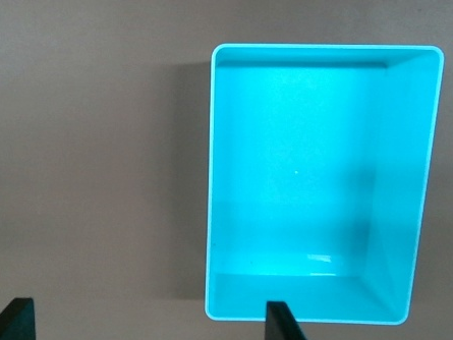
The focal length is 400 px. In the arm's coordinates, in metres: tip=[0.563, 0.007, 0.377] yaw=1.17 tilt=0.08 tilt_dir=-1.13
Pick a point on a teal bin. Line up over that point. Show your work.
Teal bin: at (323, 129)
Going straight down, the gripper lands at: (182, 165)
Offset right in the image: about 0.173 m
Offset up in the image: about 0.044 m
Image right, in the arm's axes = (cos(yaw), sin(yaw)) = (cos(1.17), sin(1.17)) = (0.390, 0.921)
Image up, in the arm's axes = (-sin(yaw), cos(yaw)) = (-0.921, 0.390)
Move = offset right * image right + offset up * image up = 0.173 * (0.390, 0.921) + 0.044 * (-0.921, 0.390) = (0.027, 0.176) m
Target = tip + move = (0.563, 0.007) + (0.027, 0.176) = (0.590, 0.183) m
Length of the move = sqrt(0.027^2 + 0.176^2) = 0.178 m
Lined up to begin with (within 0.02 m)? 0.178 >= 0.02, so no
